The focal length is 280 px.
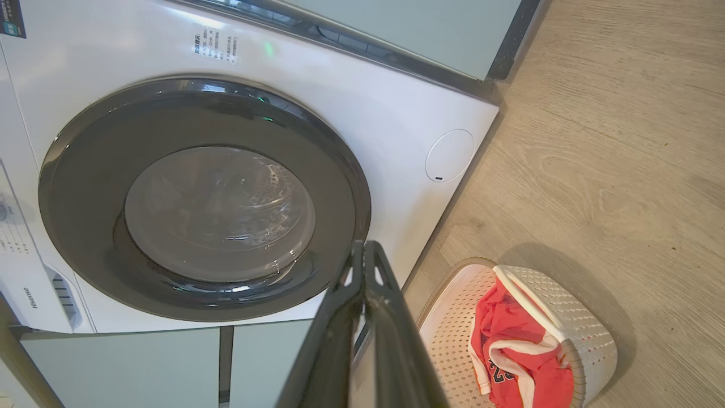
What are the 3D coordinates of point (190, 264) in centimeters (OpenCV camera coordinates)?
(-32.3, 11.9, 52.4)

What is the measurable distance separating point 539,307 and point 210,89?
474mm

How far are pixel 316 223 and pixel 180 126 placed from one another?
0.266 meters

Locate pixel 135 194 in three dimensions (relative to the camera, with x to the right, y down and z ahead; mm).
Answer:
(-349, -11, 425)

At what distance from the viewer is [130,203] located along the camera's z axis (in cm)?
42.7

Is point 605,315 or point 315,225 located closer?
point 605,315

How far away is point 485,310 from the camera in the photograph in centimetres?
48.3

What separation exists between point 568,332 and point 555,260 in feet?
0.568

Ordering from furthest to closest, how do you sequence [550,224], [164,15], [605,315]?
[550,224] > [605,315] > [164,15]

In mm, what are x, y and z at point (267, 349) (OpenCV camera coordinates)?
(-253, 399, 747)

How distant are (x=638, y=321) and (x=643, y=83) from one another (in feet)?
1.034

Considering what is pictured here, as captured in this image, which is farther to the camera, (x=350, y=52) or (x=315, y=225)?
(x=315, y=225)

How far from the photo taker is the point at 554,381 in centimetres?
35.5

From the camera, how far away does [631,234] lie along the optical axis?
1.177 feet

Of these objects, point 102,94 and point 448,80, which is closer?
point 102,94

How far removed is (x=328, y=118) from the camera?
0.439m

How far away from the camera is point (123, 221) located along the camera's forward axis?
17.09 inches

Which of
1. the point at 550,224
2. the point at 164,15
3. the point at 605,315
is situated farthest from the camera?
the point at 550,224

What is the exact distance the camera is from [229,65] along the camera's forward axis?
36.2 cm

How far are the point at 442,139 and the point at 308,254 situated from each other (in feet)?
1.139

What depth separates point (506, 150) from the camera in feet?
1.805

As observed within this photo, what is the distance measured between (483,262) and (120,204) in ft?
1.795

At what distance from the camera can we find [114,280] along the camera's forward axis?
45.6 centimetres
